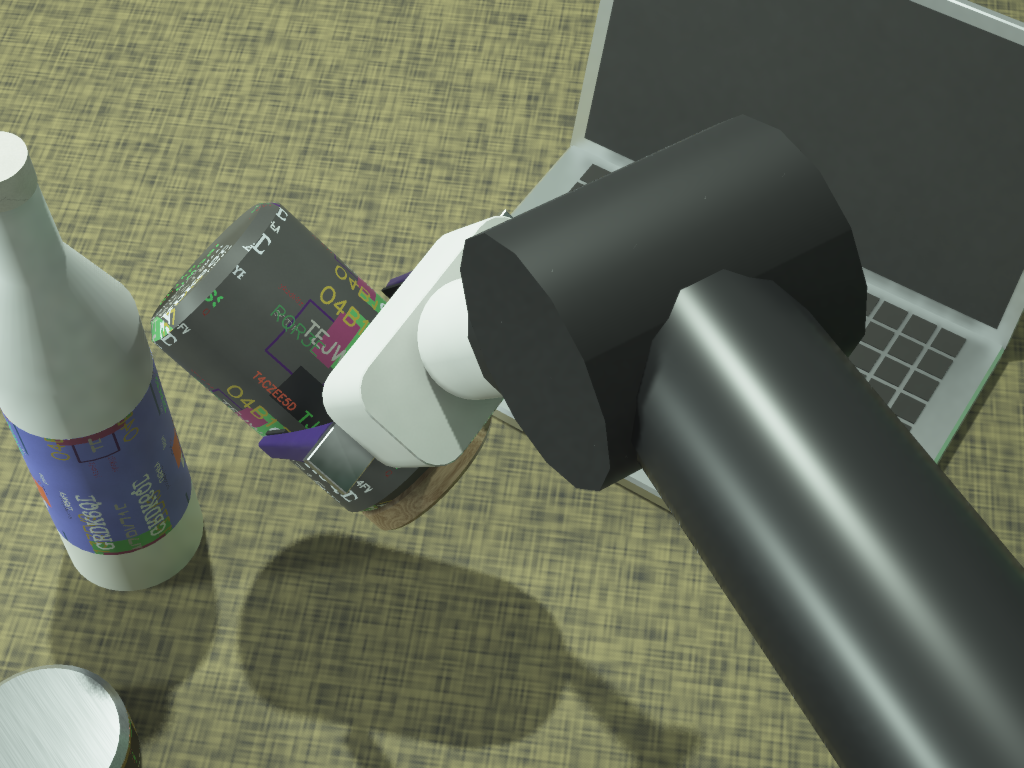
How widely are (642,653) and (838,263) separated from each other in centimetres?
43.8

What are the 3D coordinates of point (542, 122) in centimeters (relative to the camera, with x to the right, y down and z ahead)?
(2.1, -17.7, 108.4)

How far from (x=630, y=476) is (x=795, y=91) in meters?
0.251

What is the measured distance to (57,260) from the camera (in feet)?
2.294

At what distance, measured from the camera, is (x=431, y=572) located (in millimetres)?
883

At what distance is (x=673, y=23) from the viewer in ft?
3.180

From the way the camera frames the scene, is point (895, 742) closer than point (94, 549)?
Yes

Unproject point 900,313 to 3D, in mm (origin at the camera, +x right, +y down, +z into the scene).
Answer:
(236, -43, 970)

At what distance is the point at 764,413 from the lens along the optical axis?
1.332 feet

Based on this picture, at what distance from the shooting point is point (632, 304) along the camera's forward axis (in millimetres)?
433

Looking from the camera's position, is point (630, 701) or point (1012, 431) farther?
point (1012, 431)

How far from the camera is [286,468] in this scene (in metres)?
0.924

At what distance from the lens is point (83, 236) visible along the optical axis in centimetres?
102.8

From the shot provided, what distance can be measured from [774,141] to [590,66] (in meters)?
0.572

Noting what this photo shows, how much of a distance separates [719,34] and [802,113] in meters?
0.069

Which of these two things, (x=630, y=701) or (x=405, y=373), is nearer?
(x=405, y=373)

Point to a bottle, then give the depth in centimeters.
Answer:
(87, 399), 73.7 centimeters

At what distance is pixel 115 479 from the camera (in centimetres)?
79.1
